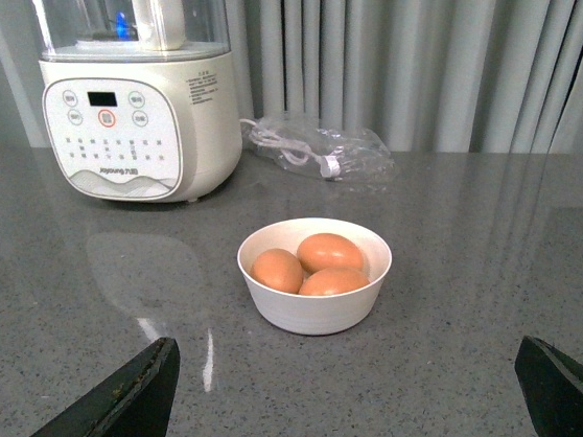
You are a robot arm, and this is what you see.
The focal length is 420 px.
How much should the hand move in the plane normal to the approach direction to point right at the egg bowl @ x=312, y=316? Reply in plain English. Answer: It's 4mm left and 108mm down.
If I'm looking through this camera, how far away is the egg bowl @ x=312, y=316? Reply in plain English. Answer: 284mm or so.
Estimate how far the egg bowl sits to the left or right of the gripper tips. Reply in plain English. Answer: It comes to 4mm left.
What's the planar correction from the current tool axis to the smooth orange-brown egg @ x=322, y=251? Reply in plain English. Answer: It's 5mm right and 97mm down.
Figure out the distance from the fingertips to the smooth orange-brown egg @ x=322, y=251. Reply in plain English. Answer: I estimate 240mm.
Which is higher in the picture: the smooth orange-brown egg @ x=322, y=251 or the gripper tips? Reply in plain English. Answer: In the picture, the smooth orange-brown egg @ x=322, y=251 appears higher than the gripper tips.
